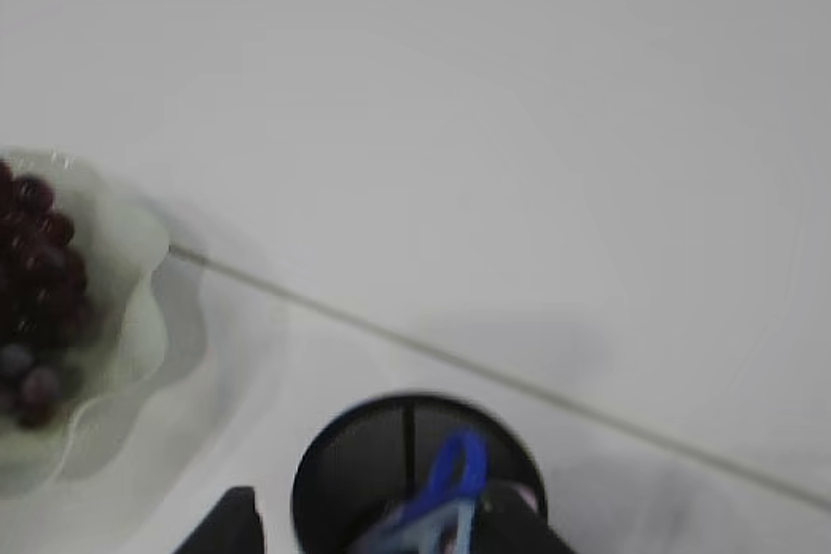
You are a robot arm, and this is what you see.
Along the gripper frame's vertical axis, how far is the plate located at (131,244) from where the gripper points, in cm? down: 4.9
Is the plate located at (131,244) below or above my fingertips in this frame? above
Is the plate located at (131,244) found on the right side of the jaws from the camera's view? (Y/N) N
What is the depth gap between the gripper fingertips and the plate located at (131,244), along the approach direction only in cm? 29.2
